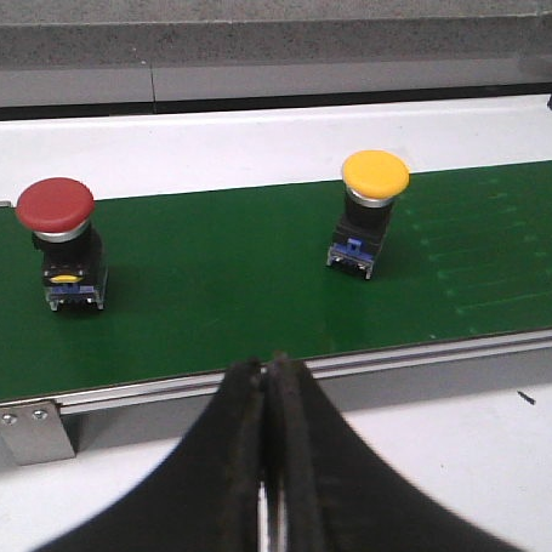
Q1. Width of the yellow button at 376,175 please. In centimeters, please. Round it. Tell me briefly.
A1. Width-wise, the yellow button at 376,175 comes in at 4 cm.

